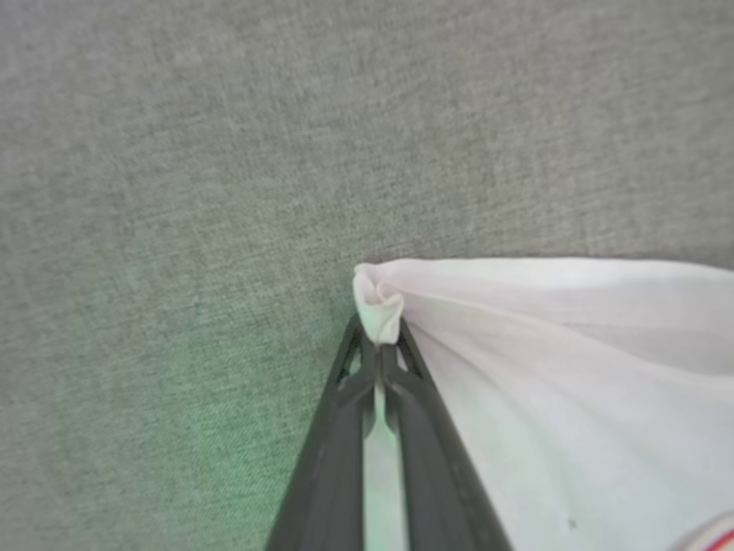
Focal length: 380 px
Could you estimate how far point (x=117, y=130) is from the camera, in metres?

From the viewpoint of this photo, point (x=117, y=130) is 0.093 metres away.

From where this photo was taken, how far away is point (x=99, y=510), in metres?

The camera is separated from point (x=99, y=510) by 0.115 metres.

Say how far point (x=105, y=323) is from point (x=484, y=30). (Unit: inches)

A straight line from point (x=105, y=323) to point (x=484, y=30) would be 4.7 inches long.

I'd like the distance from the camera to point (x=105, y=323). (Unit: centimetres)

From the lens, point (x=105, y=323) is about 10.2 centimetres away.

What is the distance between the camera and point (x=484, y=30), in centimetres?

The depth of point (x=484, y=30) is 8.2 centimetres.

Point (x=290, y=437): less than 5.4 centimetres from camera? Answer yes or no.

No

